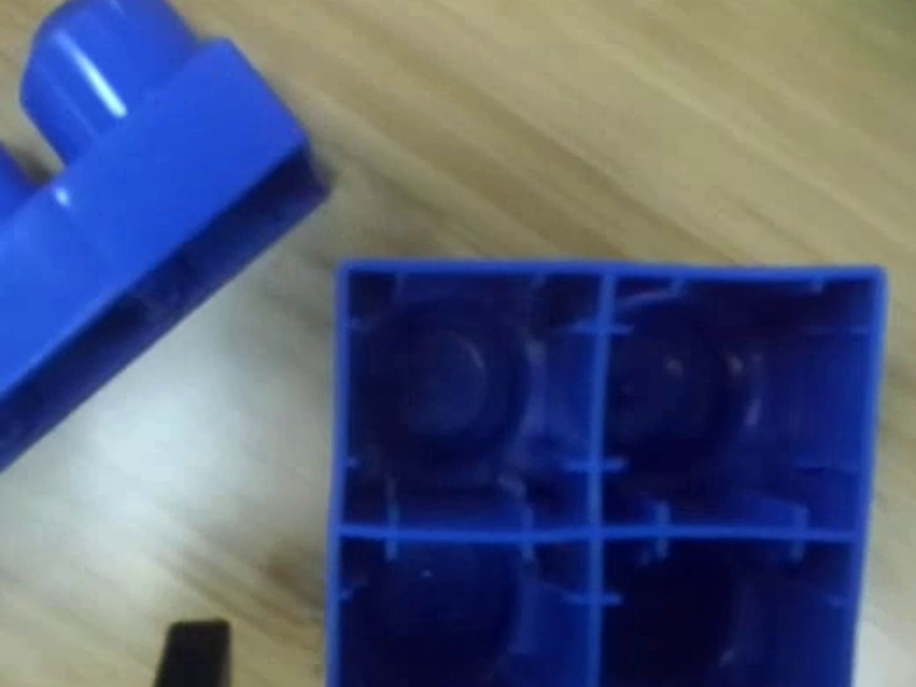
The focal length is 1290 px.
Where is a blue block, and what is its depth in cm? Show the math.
Pixel: (599, 511)
Edges: (331, 520), (865, 533)
Size in pixels = √((865 - 331)² + (533 - 520)²) = 534 px
True size ≈ 6.2 cm
Depth = focal length × true size / size in pixels = 1290 × 6.2 / 534 = 15.0 cm
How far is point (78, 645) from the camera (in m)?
0.216
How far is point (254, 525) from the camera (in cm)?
21.2
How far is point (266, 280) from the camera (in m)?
0.207
